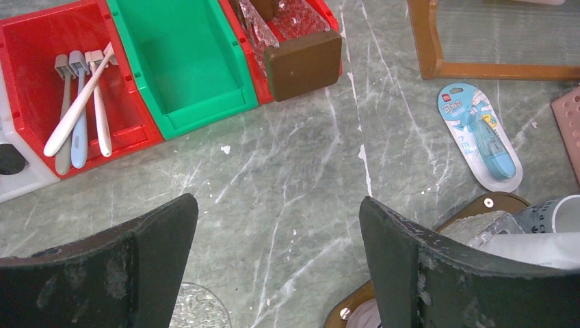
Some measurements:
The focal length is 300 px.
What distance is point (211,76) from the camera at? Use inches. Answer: 15.9 in
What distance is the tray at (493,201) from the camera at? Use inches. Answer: 14.0 in
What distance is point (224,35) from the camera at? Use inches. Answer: 13.4 in
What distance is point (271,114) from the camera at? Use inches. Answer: 15.6 in
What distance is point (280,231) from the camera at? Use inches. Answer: 13.8 in
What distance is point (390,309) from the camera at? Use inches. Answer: 4.0 in
